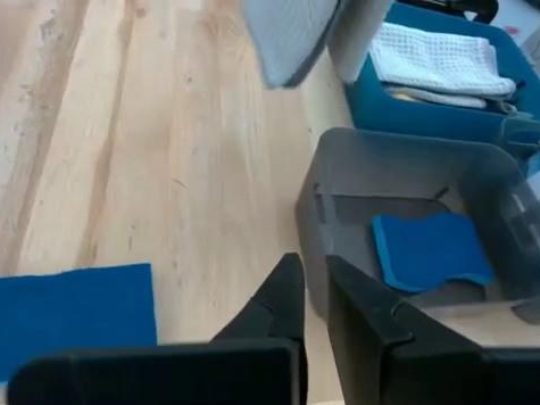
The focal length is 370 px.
Q1. Would the gripper, opening to 10cm, be wide enough for the blue sponge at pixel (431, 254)?
A1. Yep.

Q2. Which way, up or down in the image, would the sponge bin at pixel (398, 175) have to slide to end up at the white cloth at pixel (435, 62)?
A2. up

Q3. Which direction in the image, down or up, should the blue sponge be moved toward the white cloth at pixel (435, 62)?
A3. up

